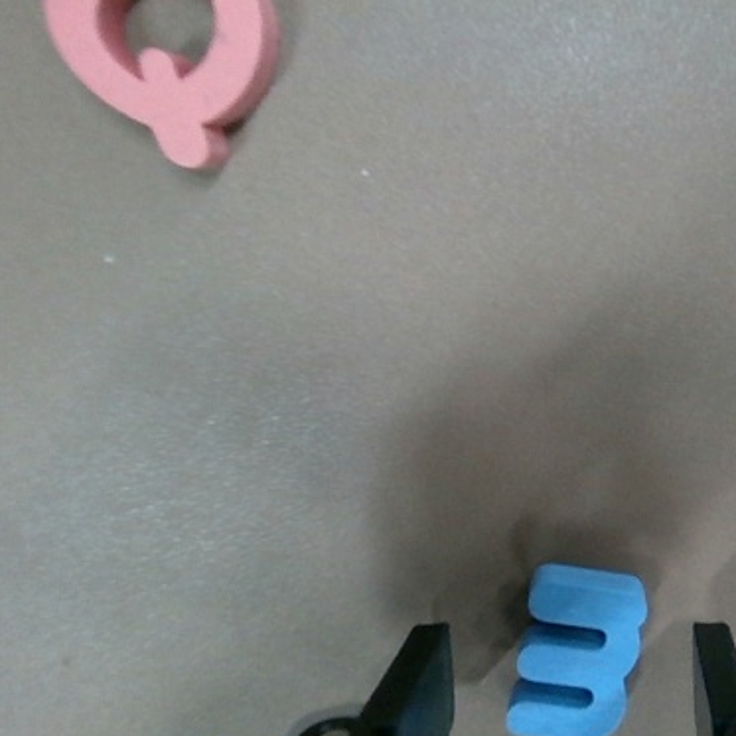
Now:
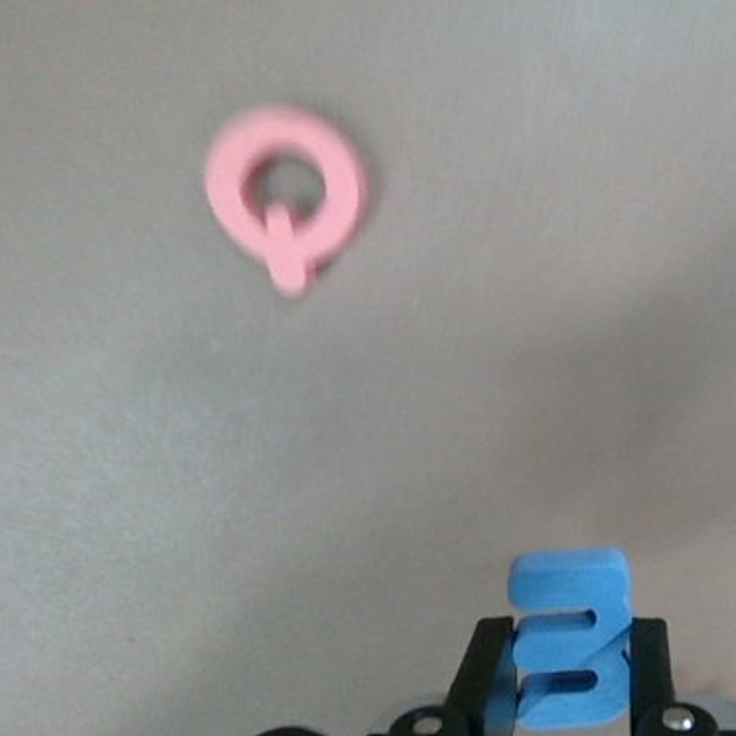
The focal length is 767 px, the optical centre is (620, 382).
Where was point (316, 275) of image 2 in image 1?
[222, 137]
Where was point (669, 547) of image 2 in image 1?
[732, 468]
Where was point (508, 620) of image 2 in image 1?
on the gripper
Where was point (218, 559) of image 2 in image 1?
[155, 539]
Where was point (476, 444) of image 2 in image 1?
[465, 355]
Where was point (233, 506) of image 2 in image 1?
[164, 468]
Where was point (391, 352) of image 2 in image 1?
[338, 241]
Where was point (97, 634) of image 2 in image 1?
[18, 651]
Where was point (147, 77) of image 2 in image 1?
out of view
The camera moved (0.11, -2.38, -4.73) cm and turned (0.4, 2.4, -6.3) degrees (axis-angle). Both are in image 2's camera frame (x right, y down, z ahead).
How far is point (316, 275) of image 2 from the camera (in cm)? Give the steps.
In image 1: (222, 137)
Lens distortion: small
Without the rotation = (222, 137) rotated by (-0.4, -2.4, 6.3) degrees = (211, 93)
Parallax in y = 93 - 275 = -182 px
Pixels from centre = 93 - 382 = -289 px
Depth = (focal length · move down - pixels from centre · move ahead) / parallax = (767 · (-2.38) - (-289) · (-4.73)) / (-182) = (-1825.46 - 1366.97) / (-182) = -3192.43 / (-182) = 17.5 cm
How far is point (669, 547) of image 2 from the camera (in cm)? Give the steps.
In image 1: (732, 468)
Lens distortion: small
Without the rotation = (732, 468) rotated by (-0.4, -2.4, 6.3) degrees = (689, 483)
Parallax in y = 483 - 547 = -64 px
Pixels from centre = 483 - 382 = 101 px
Depth = (focal length · move down - pixels from centre · move ahead) / parallax = (767 · (-2.38) - 101 · (-4.73)) / (-64) = (-1825.46 - (-477.73)) / (-64) = -1347.73 / (-64) = 21.1 cm
